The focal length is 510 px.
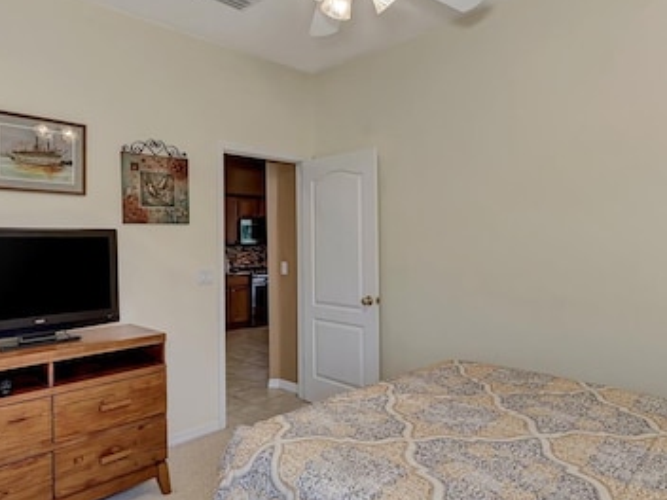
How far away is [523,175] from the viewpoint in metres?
3.01

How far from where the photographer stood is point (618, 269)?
2.66 metres

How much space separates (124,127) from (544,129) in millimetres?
2507

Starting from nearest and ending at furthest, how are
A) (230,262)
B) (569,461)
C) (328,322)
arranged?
(569,461), (328,322), (230,262)

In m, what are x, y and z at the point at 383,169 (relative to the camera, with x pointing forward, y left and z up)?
(3.75, -0.36, 0.59)

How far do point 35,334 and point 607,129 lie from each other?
3.12 meters

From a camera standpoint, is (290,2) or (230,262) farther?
(230,262)

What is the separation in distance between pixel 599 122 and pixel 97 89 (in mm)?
2843

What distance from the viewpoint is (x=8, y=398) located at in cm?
220

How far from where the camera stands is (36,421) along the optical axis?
2.28 meters

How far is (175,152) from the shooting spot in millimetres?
3387

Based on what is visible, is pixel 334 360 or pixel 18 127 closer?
pixel 18 127

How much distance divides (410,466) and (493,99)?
2.38 metres

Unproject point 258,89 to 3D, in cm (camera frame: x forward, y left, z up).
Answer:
(385, 57, 122)

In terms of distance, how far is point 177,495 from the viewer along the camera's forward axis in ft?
9.03

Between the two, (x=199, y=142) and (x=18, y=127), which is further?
(x=199, y=142)

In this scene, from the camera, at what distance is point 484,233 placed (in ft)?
10.5

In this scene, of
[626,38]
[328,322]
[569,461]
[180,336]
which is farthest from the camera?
[328,322]

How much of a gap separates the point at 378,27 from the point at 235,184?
4.79 metres

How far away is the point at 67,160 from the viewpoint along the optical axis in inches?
114

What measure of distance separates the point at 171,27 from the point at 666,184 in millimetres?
3022

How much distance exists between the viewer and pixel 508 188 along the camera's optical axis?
3.08 metres

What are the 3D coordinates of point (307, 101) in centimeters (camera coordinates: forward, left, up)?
(421, 21, 123)
